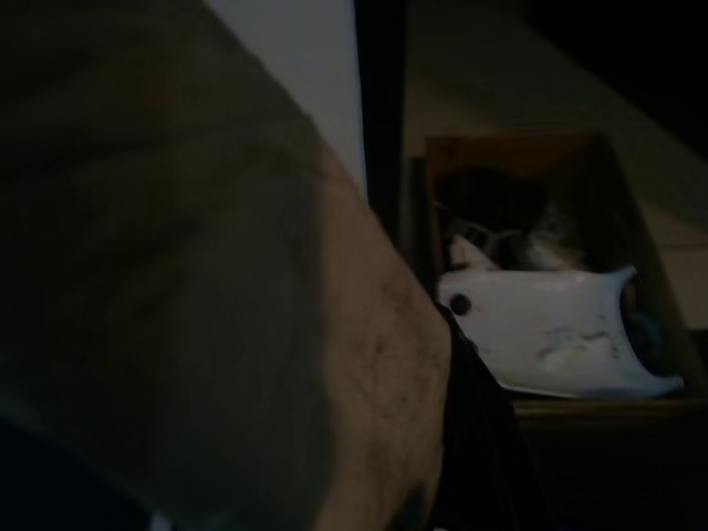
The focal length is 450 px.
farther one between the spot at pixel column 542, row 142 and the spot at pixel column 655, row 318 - The spot at pixel column 542, row 142
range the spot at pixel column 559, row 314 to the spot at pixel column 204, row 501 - 622 mm
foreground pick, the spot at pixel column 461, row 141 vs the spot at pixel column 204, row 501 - The spot at pixel column 204, row 501
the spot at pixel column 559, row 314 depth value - 604 mm
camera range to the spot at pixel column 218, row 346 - 61 mm
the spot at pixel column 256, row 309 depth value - 65 mm
